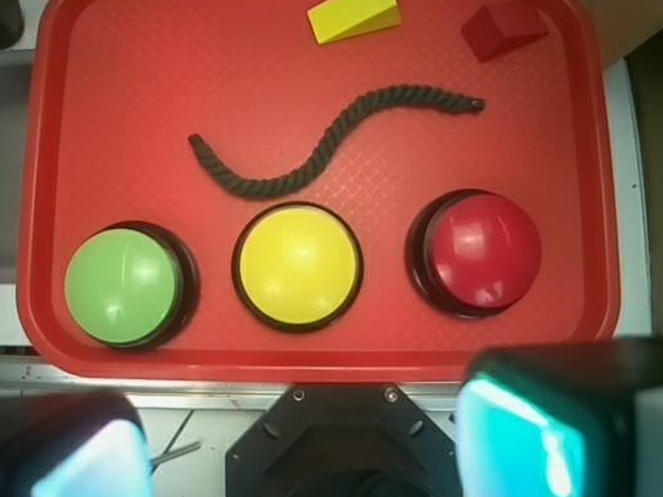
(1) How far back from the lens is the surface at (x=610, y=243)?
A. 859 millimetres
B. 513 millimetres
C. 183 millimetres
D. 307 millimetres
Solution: D.
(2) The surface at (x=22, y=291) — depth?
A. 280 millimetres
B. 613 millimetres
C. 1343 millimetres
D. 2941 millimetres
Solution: A.
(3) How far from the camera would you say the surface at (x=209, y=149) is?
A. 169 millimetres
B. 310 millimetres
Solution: B.
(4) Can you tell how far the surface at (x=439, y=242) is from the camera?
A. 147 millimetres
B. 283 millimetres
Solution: B.
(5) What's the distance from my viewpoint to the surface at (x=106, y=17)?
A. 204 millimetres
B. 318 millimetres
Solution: B.
